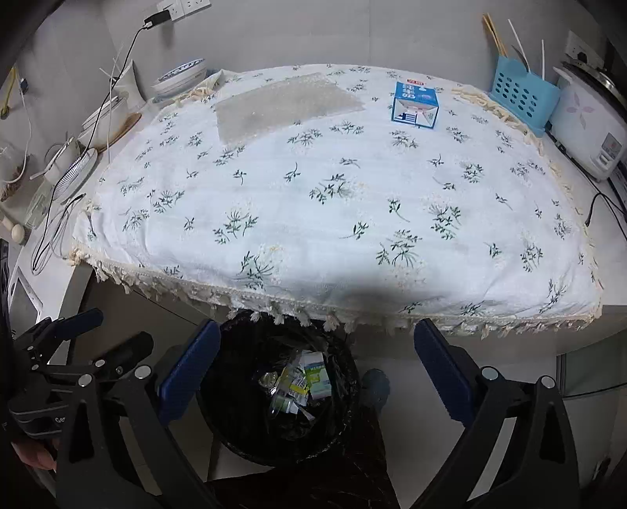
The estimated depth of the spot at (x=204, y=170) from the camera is 28.0 cm.
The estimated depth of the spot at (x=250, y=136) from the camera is 30.7 cm.
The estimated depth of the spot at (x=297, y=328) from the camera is 42.2 cm.
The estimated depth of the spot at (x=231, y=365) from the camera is 43.5 cm.
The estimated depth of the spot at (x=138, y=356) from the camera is 11.7 cm.
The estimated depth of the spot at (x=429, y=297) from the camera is 18.7 cm.
